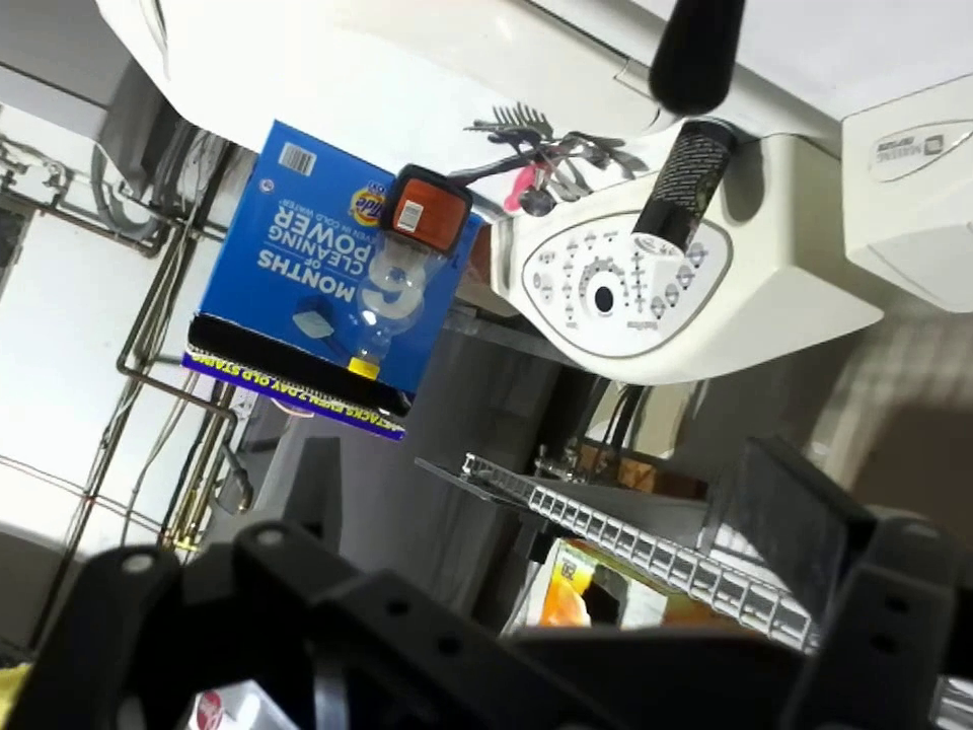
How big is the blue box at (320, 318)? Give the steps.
True size ≈ 31.5 cm
Edges: (288, 401), (379, 168)
Size in the image = √((379 − 288)² + (401 − 168)²) = 250 px
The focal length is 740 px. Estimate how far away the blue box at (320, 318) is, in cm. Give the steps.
Distance = focal length × true size / size in the image = 740 × 31.5 / 250 = 93.2 cm
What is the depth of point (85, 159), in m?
2.161
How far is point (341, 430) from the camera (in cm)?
136.0
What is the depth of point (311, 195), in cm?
92.1
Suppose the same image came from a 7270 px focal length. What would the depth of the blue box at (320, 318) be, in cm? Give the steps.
Distance = focal length × true size / size in the image = 7270 × 31.5 / 250 = 916.0 cm
